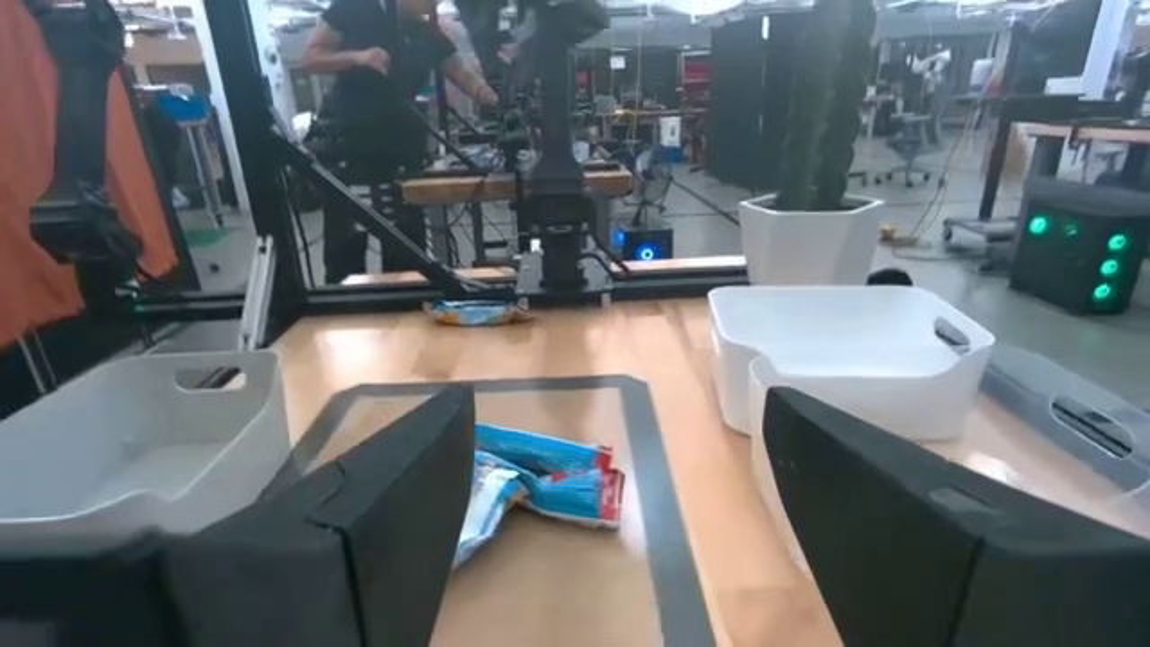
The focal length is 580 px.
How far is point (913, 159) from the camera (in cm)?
461.8
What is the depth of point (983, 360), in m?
0.421
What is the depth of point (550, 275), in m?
0.772
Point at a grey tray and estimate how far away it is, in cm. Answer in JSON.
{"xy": [126, 432], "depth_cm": 45.4}
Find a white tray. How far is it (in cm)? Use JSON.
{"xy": [845, 351], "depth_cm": 54.7}
